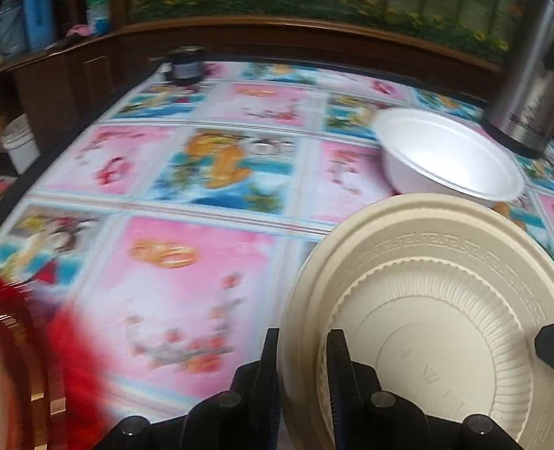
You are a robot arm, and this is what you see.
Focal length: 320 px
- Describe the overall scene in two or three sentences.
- A black gripper is at a beige round dish above a table with a colourful, patterned covering. A white bowl and a metallic cylindrical container stand farther back on the right, and a small dark jar sits near the far edge. Part of a blurry red object shows at the left, and there is greenery behind the table.
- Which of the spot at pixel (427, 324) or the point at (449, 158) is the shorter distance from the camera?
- That would be the spot at pixel (427, 324).
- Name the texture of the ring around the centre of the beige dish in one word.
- Ridged
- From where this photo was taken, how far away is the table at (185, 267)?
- 0.208 metres or so.
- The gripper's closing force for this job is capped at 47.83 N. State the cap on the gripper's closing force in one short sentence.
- The closing force is capped at 47.83 N.
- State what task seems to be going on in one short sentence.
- The gripper seems to be picking up or placing a beige round dish at the table.
